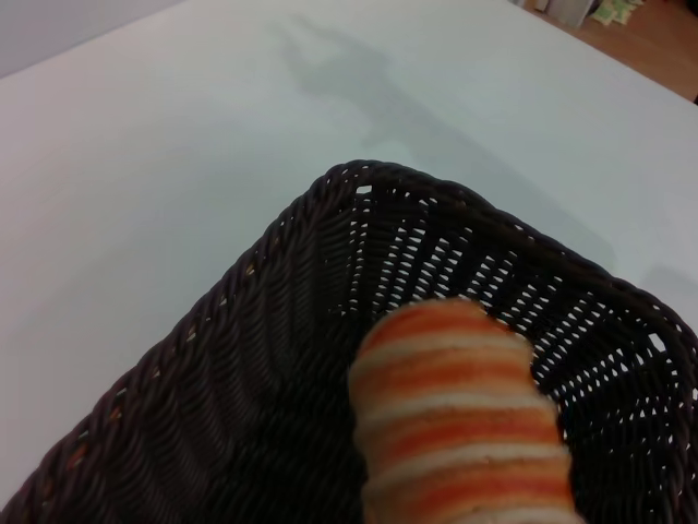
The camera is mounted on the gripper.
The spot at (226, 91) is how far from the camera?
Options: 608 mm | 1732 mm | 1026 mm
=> 608 mm
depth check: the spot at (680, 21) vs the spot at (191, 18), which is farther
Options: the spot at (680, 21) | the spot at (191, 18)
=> the spot at (680, 21)
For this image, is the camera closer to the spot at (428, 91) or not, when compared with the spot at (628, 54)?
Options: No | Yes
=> Yes
